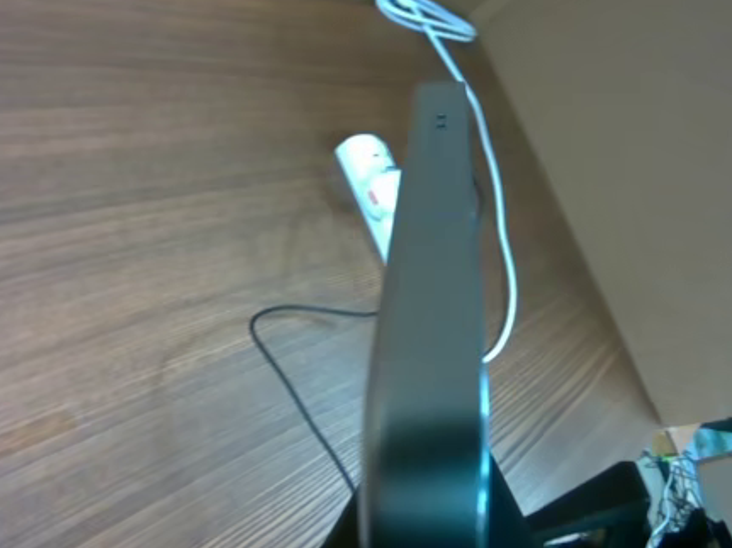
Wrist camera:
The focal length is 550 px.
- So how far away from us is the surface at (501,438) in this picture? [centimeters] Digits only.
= 65.7
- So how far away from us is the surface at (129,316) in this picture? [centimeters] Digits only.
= 46.9
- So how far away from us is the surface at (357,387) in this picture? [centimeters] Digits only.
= 56.7
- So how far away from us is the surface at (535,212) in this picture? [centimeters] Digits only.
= 86.1
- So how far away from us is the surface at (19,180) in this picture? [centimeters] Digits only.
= 45.8
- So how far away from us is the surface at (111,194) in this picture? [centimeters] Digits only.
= 49.4
